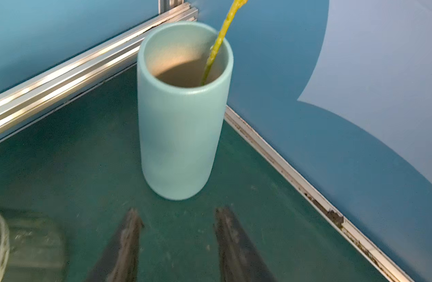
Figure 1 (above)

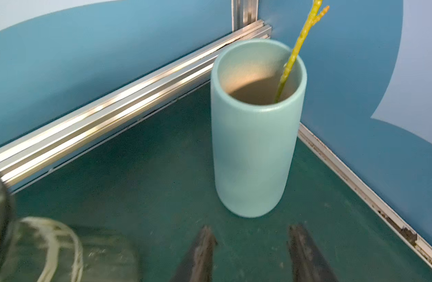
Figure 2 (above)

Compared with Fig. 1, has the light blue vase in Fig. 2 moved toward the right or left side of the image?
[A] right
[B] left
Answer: [A]
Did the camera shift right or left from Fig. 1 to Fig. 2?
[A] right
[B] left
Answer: [B]
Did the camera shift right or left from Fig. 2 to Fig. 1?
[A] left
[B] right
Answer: [B]
